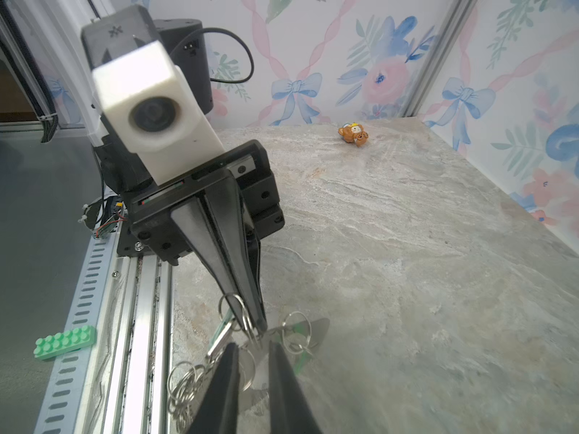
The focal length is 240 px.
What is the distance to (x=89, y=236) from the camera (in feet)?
1.23

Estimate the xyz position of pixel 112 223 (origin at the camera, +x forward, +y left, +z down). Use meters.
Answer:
(0.393, 0.314, 0.011)

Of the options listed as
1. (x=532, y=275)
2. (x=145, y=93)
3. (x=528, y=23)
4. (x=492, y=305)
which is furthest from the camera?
(x=528, y=23)

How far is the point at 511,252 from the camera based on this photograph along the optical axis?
505mm

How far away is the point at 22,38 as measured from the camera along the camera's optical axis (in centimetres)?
44.1

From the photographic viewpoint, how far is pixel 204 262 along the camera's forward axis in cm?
13.5

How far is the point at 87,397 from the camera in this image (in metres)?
0.25

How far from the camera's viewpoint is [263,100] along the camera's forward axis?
68.3 centimetres

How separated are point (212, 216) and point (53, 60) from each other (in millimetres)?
306

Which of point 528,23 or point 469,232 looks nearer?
point 469,232

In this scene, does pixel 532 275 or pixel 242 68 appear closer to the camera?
pixel 532 275

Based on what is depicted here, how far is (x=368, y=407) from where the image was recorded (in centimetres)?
30.1

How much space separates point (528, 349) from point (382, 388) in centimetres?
22.8

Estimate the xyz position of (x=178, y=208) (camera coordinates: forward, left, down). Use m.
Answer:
(0.141, 0.069, -0.005)

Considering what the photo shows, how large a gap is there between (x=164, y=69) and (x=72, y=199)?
495 mm

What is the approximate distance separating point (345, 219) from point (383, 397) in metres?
0.27

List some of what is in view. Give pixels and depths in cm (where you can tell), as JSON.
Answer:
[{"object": "bright green key", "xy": [220, 334]}, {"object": "orange-brown bear figurine", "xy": [354, 135], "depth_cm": 64.2}, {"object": "green toy brick", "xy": [64, 341], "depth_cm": 26.1}]

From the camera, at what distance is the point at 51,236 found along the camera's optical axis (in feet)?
1.19
